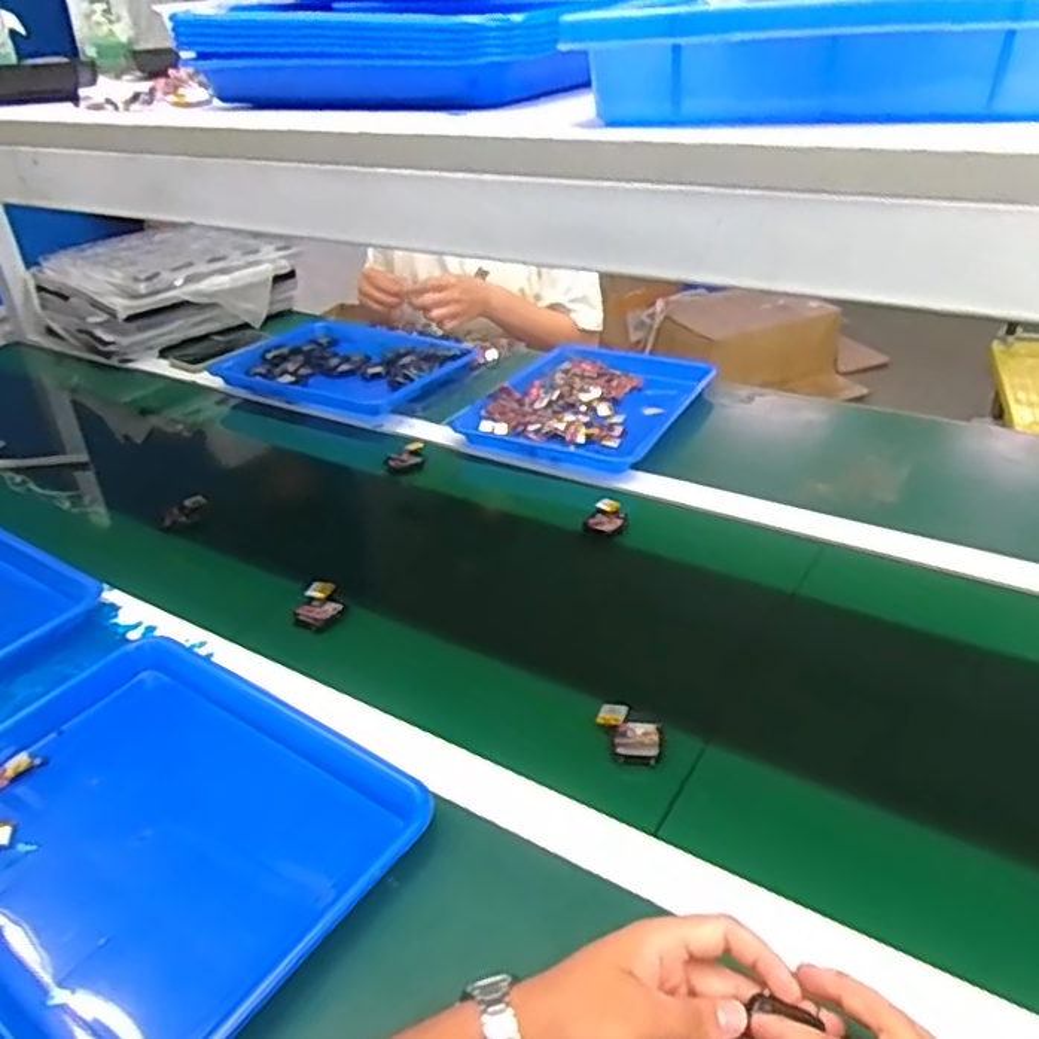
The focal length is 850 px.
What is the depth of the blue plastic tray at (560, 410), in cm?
107.0
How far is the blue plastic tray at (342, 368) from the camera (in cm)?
125.5
